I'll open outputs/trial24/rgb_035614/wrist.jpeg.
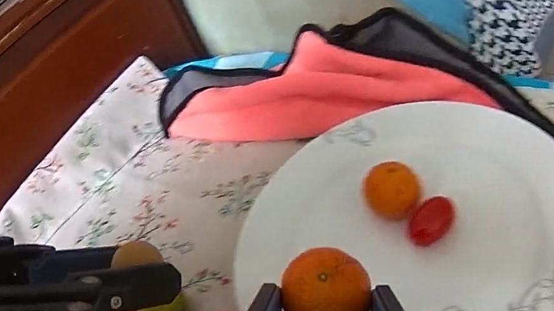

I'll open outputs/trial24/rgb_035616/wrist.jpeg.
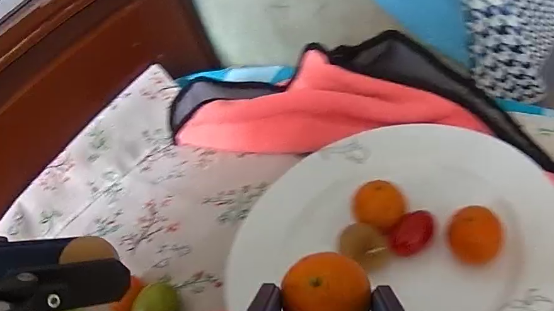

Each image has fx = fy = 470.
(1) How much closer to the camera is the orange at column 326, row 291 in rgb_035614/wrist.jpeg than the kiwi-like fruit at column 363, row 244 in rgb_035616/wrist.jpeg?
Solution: 11.7 cm.
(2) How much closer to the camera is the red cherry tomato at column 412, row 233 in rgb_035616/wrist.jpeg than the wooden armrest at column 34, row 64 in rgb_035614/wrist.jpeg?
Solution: 11.0 cm.
